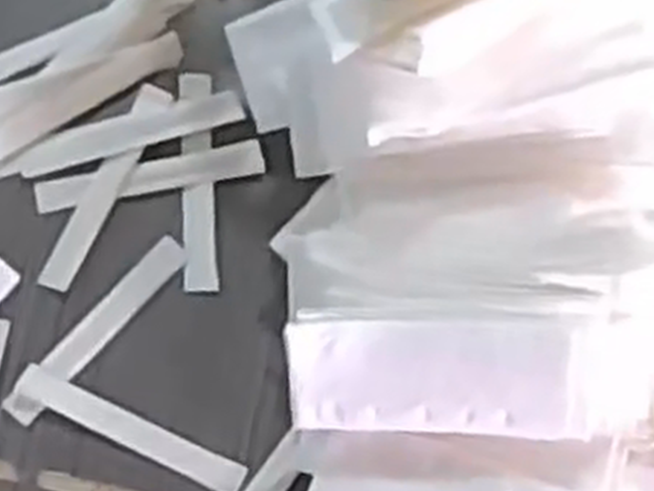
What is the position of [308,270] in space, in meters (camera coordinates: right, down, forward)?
(-0.007, 0.009, 0.419)

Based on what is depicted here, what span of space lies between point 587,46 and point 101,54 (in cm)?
20.0

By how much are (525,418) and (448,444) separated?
0.094 feet

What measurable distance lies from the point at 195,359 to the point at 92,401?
0.043 metres

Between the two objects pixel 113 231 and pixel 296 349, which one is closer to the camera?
pixel 296 349

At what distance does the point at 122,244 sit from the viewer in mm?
463

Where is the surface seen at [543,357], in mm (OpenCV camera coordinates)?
(68, 36, 383)

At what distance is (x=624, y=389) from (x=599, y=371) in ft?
0.057

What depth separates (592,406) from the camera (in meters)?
0.398

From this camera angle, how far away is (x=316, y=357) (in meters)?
0.395

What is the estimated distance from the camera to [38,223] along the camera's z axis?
0.462m

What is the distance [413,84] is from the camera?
389 millimetres

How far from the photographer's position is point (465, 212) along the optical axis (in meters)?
0.405

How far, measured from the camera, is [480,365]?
38.8 cm

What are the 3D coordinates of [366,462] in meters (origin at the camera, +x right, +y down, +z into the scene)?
(0.014, 0.075, 0.411)

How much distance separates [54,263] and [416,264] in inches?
5.88

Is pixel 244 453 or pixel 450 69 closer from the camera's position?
pixel 450 69

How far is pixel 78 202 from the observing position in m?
0.466

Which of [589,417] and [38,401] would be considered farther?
[38,401]

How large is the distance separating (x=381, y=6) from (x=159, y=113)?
125mm

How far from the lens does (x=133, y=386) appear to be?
17.68 inches
